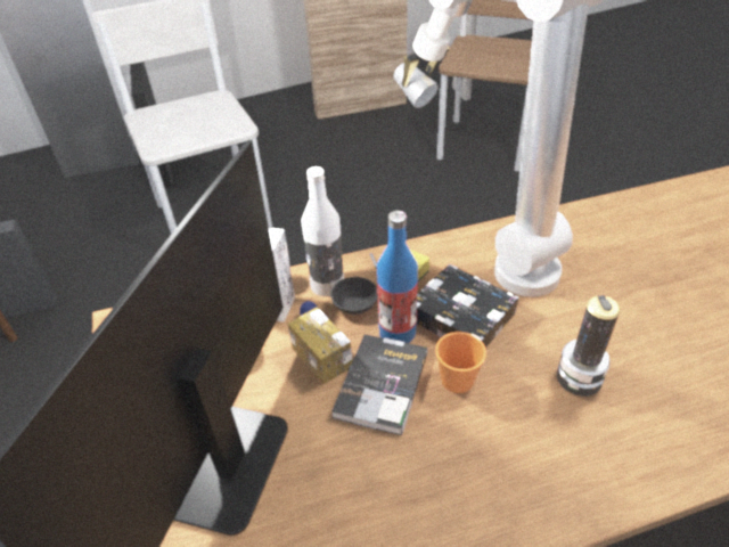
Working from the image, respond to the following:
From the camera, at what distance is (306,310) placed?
1.248m

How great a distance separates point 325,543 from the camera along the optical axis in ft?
3.048

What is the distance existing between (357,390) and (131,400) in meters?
0.473

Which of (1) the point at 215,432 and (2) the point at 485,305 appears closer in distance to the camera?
(1) the point at 215,432

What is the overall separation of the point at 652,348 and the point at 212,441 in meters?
0.854

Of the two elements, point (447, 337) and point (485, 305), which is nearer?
point (447, 337)

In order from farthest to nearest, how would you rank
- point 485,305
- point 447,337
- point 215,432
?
point 485,305 → point 447,337 → point 215,432

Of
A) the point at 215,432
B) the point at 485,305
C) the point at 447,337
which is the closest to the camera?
the point at 215,432

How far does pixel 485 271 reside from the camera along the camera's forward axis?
136.4 cm

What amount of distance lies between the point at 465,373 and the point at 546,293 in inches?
13.62

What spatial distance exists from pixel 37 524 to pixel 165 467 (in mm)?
238

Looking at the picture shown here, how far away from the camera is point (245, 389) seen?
45.27 inches

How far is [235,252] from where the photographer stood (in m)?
0.938

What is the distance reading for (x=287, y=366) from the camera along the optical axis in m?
1.186

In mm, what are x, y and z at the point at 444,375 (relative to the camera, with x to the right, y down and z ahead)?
(148, 187, 1095)

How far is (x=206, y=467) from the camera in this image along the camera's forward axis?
1.021 meters

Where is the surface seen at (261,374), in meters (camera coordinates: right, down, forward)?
(-0.201, 0.197, 1.174)

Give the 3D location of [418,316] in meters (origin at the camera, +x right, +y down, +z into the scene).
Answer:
(0.112, 0.088, 1.234)

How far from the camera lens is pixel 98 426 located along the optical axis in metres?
0.672

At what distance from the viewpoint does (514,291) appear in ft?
4.267

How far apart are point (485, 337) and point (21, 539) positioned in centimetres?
82.5

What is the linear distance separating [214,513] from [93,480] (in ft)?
1.071
